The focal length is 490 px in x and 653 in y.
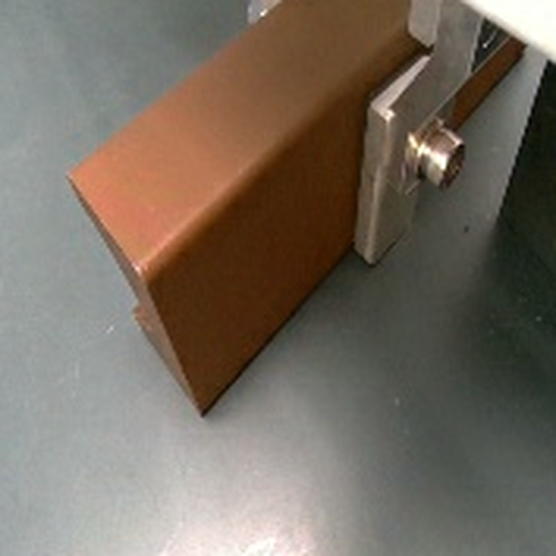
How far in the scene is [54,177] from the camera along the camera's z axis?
16.8cm

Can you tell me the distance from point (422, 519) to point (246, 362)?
0.176ft

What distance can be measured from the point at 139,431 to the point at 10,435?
34mm

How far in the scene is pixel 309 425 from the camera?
12.2 cm

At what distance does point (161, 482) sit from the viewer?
120mm

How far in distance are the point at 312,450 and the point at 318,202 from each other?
47 mm

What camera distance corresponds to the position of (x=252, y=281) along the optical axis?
125 mm

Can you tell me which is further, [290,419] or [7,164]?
[7,164]

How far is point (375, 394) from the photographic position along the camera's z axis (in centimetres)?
12.4

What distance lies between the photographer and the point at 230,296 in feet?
0.40

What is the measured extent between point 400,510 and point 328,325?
0.04 meters

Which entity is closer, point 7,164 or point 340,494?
point 340,494

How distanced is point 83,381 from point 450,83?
114 mm

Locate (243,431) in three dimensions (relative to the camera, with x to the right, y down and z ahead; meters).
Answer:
(-0.008, 0.029, 0.123)

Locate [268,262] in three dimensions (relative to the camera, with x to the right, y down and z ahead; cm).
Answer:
(-0.2, -0.3, 12.5)

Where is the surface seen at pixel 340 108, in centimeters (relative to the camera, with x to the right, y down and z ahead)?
(1.5, -3.0, 11.6)

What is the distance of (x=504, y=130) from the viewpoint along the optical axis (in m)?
0.16

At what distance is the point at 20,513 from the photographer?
4.71 inches

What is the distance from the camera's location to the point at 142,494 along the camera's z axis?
0.12 meters

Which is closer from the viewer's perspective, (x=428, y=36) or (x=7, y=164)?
(x=428, y=36)

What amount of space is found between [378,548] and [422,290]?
0.05 m
